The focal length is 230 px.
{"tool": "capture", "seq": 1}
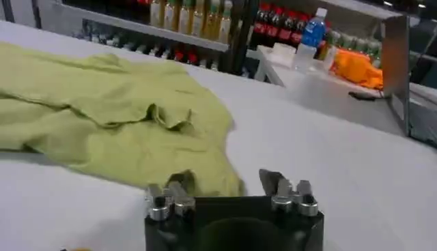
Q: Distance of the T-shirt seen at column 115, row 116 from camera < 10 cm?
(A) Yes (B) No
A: B
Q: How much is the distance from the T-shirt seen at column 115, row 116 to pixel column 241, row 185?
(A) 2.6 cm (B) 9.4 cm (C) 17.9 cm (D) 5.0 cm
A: C
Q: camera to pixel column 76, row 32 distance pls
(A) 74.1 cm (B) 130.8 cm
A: B
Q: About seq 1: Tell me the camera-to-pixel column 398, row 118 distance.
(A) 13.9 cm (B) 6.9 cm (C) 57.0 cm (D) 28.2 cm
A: C
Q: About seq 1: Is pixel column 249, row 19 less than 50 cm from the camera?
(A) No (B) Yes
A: A
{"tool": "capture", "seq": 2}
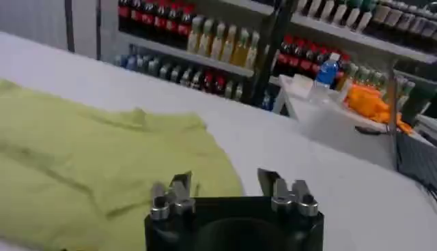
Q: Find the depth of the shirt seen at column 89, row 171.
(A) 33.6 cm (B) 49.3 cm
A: A
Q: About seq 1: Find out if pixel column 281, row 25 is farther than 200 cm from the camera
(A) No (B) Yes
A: A
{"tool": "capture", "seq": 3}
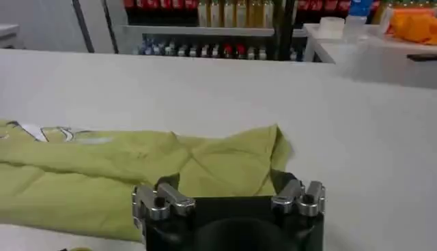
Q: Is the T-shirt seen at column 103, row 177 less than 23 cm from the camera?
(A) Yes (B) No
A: B
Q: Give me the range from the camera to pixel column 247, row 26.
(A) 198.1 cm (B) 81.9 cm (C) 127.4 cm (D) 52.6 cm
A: C
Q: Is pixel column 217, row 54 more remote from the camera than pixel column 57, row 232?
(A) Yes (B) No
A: A
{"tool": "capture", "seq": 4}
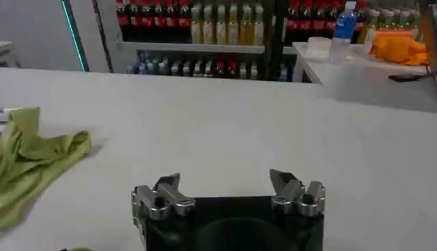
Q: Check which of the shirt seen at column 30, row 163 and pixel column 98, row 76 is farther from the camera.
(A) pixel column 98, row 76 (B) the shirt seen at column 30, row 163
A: A
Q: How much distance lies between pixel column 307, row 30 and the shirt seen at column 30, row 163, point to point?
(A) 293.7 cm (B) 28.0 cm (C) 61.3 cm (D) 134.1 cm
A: D
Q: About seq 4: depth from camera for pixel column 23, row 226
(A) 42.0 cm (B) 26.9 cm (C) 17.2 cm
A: B
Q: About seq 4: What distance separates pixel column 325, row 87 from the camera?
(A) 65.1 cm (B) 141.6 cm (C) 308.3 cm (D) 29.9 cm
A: A
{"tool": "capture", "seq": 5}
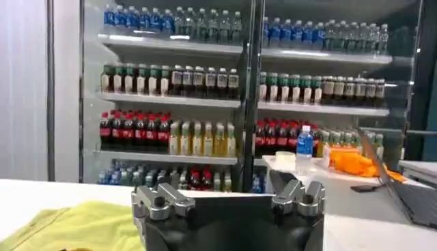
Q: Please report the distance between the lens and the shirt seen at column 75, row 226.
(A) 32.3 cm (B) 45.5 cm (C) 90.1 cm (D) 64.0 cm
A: B
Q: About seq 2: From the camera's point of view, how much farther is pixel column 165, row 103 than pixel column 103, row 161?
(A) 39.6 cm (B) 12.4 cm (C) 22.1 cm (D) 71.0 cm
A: C
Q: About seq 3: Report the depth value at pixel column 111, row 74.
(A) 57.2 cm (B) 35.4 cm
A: A
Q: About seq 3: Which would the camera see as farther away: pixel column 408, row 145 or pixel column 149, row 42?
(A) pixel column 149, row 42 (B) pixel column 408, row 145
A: A
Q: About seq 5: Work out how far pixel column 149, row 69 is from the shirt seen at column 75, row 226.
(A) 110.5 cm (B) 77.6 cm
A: A
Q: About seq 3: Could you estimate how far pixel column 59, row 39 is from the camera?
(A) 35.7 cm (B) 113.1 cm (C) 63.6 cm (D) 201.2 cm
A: D
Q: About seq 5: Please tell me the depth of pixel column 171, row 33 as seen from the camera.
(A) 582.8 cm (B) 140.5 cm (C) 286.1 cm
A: B
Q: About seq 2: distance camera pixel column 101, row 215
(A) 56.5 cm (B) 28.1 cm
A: B
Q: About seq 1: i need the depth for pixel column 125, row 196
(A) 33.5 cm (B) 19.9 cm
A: B
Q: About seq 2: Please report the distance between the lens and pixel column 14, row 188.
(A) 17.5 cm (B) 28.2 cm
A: B
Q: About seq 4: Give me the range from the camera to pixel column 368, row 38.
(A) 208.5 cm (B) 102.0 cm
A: B
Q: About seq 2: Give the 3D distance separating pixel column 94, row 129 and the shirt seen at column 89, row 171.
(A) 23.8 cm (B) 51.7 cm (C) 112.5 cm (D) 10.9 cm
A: D
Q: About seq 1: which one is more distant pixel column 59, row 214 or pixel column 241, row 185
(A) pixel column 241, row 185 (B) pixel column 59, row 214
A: A
